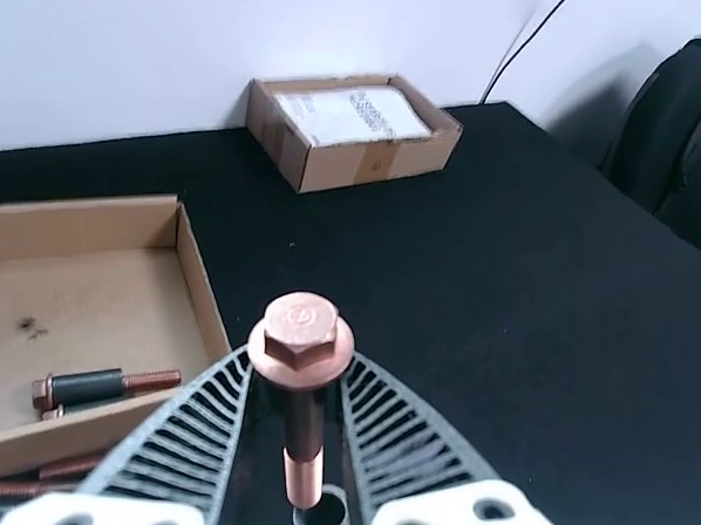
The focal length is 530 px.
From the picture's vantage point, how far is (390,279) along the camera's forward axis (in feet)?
1.458

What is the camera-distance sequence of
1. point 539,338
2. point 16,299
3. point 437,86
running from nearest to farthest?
1. point 16,299
2. point 539,338
3. point 437,86

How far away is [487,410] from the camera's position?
1.241 ft

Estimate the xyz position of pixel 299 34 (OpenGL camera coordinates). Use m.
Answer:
(-0.049, 0.219, -0.512)

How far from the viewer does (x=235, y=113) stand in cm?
53.1

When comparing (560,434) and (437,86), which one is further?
(437,86)

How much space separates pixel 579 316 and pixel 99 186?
1.403 feet

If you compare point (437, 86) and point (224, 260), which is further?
point (437, 86)

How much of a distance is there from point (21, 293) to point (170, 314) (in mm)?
91

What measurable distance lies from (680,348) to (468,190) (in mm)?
254

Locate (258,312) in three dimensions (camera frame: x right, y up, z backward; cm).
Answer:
(-6.6, -3.6, -37.9)

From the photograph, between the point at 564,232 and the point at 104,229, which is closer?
the point at 104,229

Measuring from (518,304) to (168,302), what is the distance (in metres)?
0.296

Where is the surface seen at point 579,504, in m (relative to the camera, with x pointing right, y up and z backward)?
(0.149, -0.157, -0.352)

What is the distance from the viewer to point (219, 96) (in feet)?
1.662

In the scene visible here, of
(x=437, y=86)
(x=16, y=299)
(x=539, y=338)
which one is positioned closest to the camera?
(x=16, y=299)

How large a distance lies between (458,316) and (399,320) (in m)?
0.057

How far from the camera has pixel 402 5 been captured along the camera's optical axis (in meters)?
0.560

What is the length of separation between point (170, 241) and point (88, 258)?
0.057m

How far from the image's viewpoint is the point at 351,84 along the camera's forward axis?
0.585 meters

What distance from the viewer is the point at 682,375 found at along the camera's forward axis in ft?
1.589

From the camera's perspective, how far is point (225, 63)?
0.486 m

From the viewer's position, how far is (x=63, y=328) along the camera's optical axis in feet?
1.077
